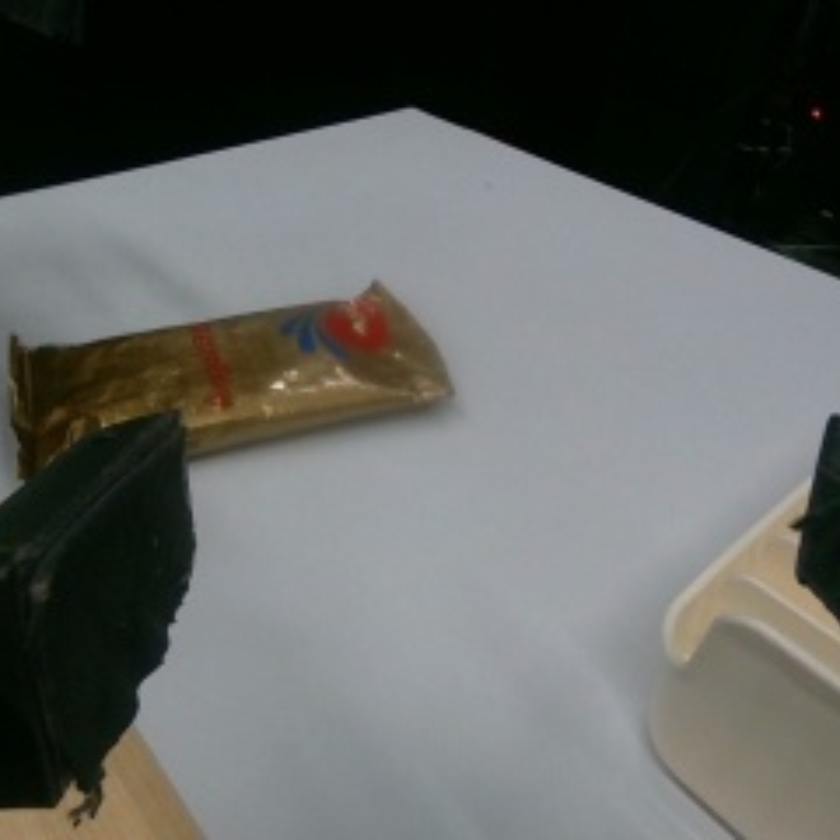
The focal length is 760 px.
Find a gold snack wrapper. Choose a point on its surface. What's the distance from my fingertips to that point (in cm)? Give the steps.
Where the fingertips would meet: at (478, 463), depth ≈ 11.2 cm
Gold snack wrapper: at (267, 376), depth ≈ 35.0 cm
Forward = object depth - fingertip depth = 35.0 - 11.2 = 23.8 cm
Right of the fingertips ≈ -7.8 cm
Down from the fingertips ≈ -2.6 cm
Distance = √(forward² + right² + down²) = √(23.8² + (-7.8)² + (-2.6)²) = 25.2 cm
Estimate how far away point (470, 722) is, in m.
0.24
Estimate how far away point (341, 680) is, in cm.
25.5
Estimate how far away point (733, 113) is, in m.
1.50
